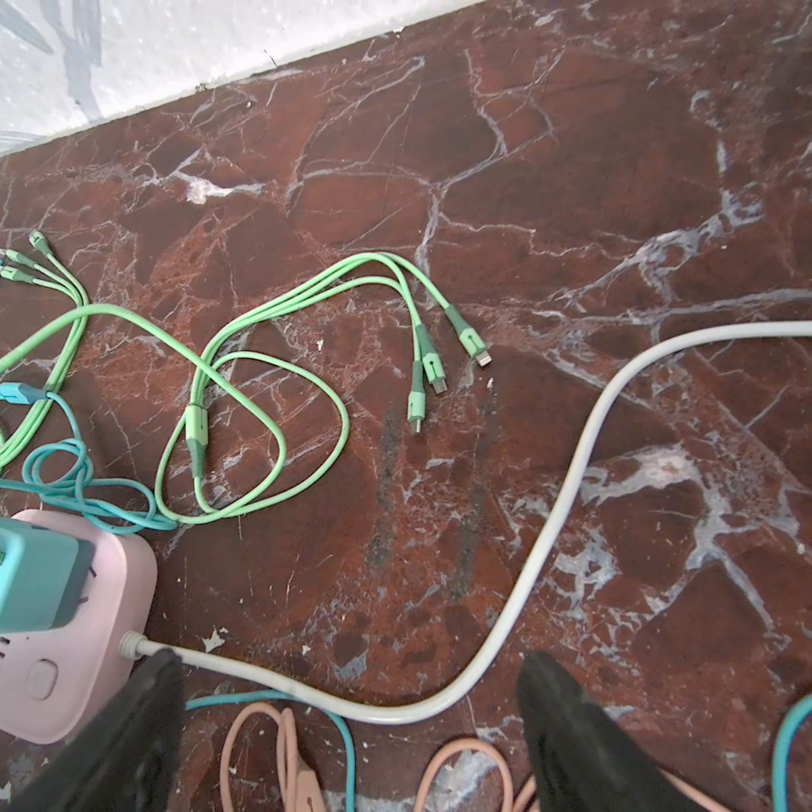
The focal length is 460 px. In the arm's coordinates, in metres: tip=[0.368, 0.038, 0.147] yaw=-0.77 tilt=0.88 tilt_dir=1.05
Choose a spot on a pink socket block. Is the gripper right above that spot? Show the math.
Pink socket block: at (34, 683)
Where the gripper would land: (421, 630)
Gap right in the picture ≈ -0.189 m
Gap up in the picture ≈ -0.022 m
Picture right, in the arm's axes = (cos(yaw), sin(yaw)) = (cos(-0.77), sin(-0.77)) = (0.718, -0.696)
Picture up, in the arm's axes = (-sin(yaw), cos(yaw)) = (0.696, 0.718)
Move = gap right · picture right + gap up · picture up = -0.189 · (0.718, -0.696) + (-0.022) · (0.696, 0.718) = (-0.151, 0.116) m
Target = tip + move = (0.368, 0.038) + (-0.151, 0.116) = (0.217, 0.154) m
Length of the move = √((-0.151)² + 0.116²) = 0.190 m
Lined up (within 0.02 m)? 0.190 ≥ 0.02, so no
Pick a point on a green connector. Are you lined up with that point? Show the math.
Green connector: at (467, 333)
Where the gripper would land: (421, 630)
Gap right in the picture ≈ 0.036 m
Gap up in the picture ≈ 0.141 m
Picture right, in the arm's axes = (cos(yaw), sin(yaw)) = (cos(-0.77), sin(-0.77)) = (0.718, -0.696)
Picture up, in the arm's axes = (-sin(yaw), cos(yaw)) = (0.696, 0.718)
Move = gap right · picture right + gap up · picture up = 0.036 · (0.718, -0.696) + 0.141 · (0.696, 0.718) = (0.124, 0.076) m
Target = tip + move = (0.368, 0.038) + (0.124, 0.076) = (0.492, 0.114) m
Length of the move = √(0.124² + 0.076²) = 0.145 m
Lined up (within 0.02 m)? 0.145 ≥ 0.02, so no
